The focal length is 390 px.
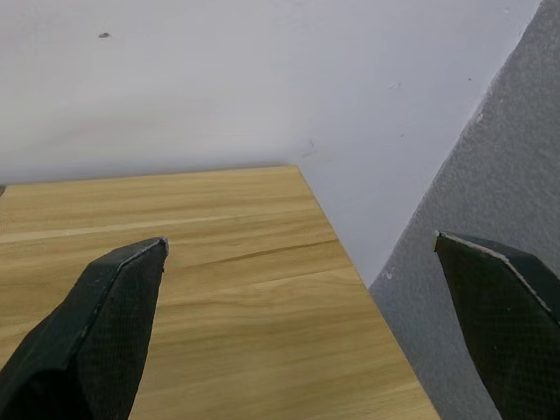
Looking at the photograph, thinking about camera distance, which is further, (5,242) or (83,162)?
(83,162)

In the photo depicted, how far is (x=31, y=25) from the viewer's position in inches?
8.21

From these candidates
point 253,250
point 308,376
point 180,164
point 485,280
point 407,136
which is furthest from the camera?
point 407,136

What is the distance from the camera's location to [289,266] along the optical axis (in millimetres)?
240

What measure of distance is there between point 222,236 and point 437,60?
240 mm

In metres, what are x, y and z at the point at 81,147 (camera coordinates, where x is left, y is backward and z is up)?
(0.139, -0.267, 0.044)

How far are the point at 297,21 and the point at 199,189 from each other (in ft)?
0.438

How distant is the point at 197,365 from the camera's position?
0.183m

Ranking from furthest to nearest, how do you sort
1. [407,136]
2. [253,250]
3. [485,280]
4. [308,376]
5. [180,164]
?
[407,136] → [180,164] → [253,250] → [308,376] → [485,280]

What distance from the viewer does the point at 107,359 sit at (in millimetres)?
66

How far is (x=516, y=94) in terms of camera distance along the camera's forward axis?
1.215ft

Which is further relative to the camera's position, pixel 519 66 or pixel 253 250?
pixel 519 66

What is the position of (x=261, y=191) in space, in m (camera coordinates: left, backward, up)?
(0.014, -0.284, 0.014)

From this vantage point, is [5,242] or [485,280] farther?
[5,242]

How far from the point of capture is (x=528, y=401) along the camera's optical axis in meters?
0.068

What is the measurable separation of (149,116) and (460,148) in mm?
333

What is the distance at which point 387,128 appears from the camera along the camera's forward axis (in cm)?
36.6

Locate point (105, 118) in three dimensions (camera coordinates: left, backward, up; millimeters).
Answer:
(119, -260, 62)

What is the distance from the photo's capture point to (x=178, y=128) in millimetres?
286

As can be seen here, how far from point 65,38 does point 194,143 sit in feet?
0.363

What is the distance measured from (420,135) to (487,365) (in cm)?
34.4

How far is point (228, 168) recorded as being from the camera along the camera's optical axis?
326 mm

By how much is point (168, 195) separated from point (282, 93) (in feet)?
0.385
